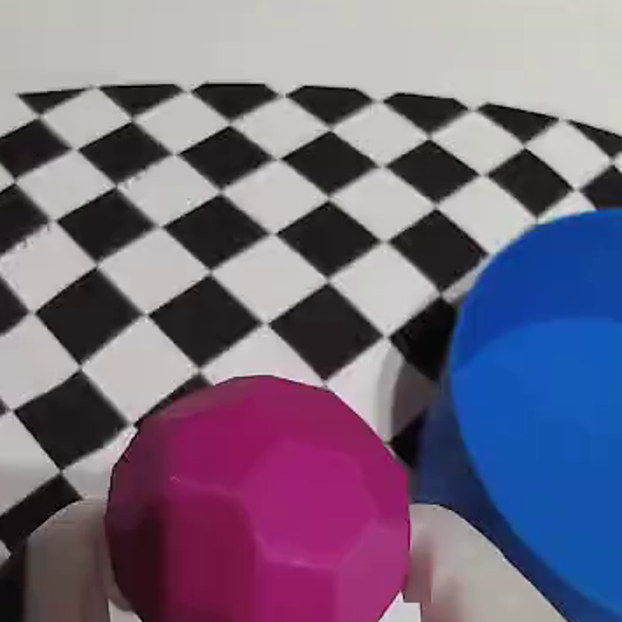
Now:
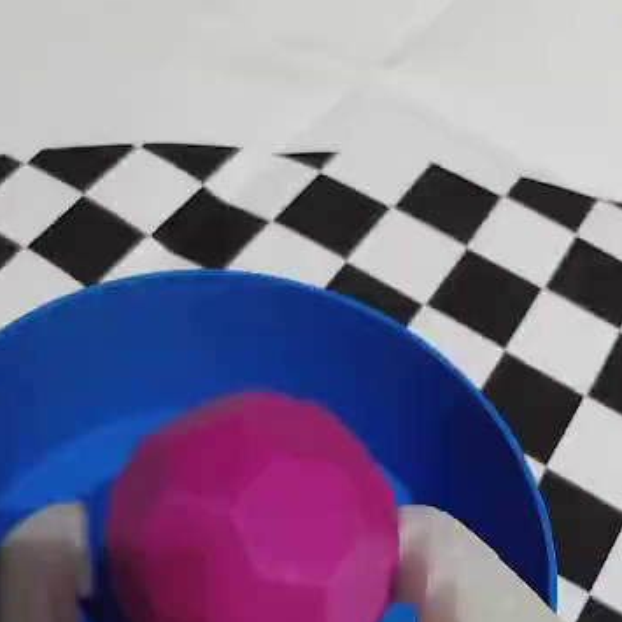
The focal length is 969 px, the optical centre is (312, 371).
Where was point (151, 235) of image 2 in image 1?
[577, 190]
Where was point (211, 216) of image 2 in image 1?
[619, 187]
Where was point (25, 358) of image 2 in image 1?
[545, 252]
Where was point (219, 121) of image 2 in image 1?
[619, 117]
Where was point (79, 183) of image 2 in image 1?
[520, 137]
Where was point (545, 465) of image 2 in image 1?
out of view
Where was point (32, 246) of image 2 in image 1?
[488, 176]
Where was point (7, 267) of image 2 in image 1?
[469, 188]
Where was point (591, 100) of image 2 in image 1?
out of view
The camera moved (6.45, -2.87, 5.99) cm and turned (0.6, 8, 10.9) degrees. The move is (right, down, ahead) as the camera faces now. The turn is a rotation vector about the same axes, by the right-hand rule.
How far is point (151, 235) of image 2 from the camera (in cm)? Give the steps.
In image 1: (577, 190)
Lens distortion: too large to triangulate
Estimated depth ~ 21.2 cm
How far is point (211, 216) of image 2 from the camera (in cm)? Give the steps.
In image 1: (619, 187)
Lens distortion: too large to triangulate
Estimated depth ~ 21.6 cm
